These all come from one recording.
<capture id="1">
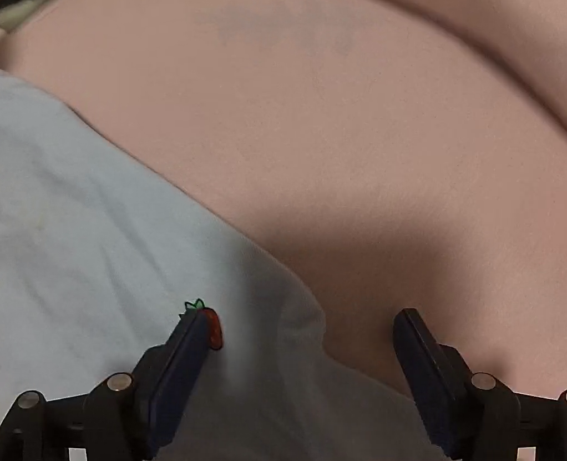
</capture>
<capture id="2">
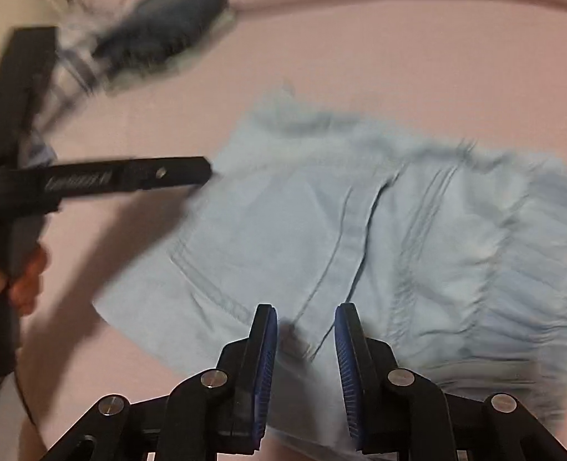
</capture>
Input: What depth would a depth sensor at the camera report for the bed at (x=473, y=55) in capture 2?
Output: About 0.267 m from the camera.
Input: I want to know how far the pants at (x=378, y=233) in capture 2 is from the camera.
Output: It's roughly 0.158 m from the lens.
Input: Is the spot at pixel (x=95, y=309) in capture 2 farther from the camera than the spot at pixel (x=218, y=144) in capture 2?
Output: no
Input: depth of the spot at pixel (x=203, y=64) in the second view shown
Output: Close to 0.474 m.
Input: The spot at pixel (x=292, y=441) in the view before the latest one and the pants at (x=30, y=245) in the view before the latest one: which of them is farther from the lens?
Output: The pants at (x=30, y=245) in the view before the latest one is the farther one.
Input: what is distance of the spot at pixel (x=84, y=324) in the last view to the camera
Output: Its depth is about 0.226 m.
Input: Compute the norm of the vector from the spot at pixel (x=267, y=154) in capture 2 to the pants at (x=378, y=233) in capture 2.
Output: I'd say 0.096 m.
